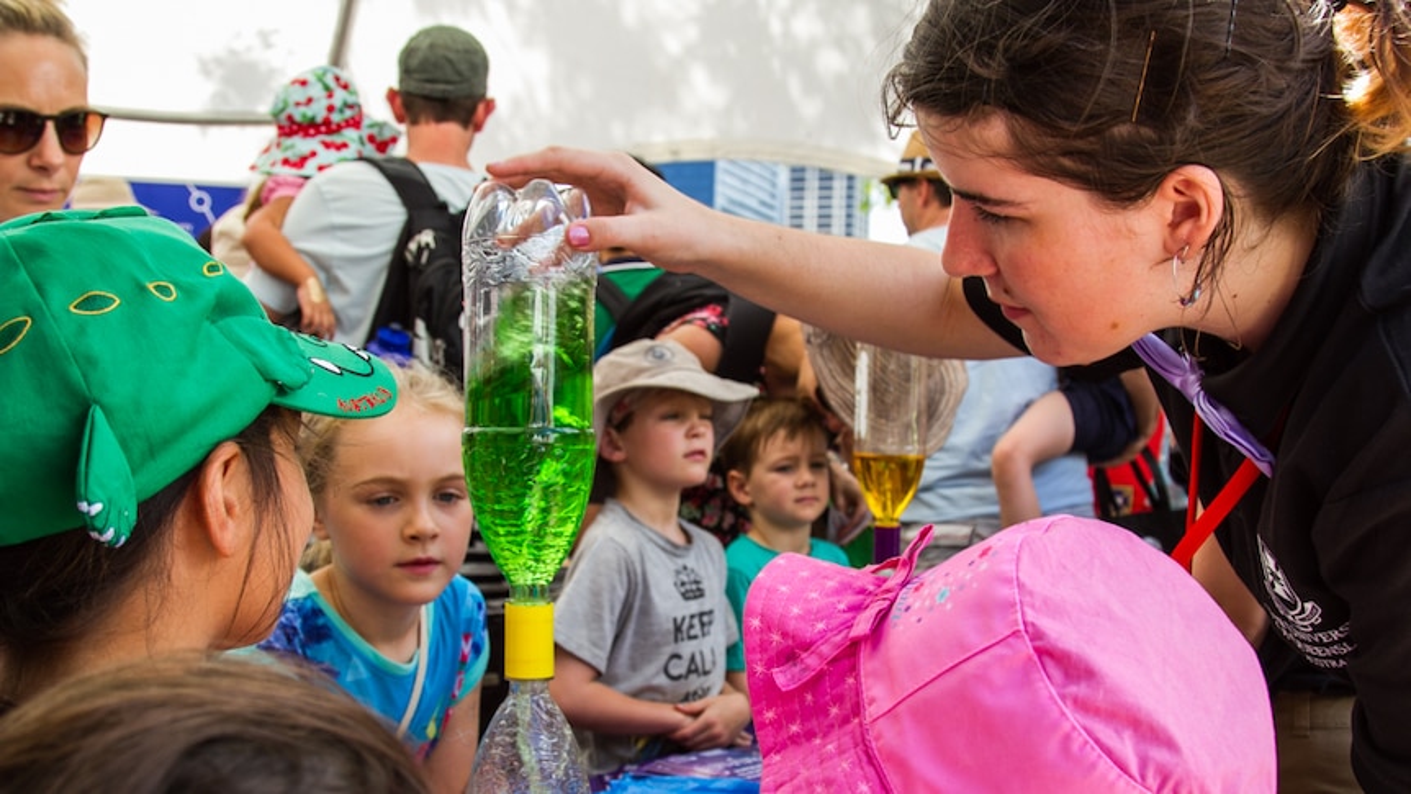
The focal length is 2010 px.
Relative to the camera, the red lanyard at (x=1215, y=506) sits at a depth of 1.28 m.
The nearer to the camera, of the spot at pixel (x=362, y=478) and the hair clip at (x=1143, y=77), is the hair clip at (x=1143, y=77).
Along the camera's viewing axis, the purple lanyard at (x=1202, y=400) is 1.27 m out.
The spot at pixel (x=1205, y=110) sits 1.17 m from the camera.
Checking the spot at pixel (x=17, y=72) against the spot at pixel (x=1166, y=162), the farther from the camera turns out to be the spot at pixel (x=17, y=72).
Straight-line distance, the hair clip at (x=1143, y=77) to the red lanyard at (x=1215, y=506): 0.29 m.
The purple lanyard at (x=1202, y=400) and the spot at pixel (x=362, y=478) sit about 0.64 m from each other.
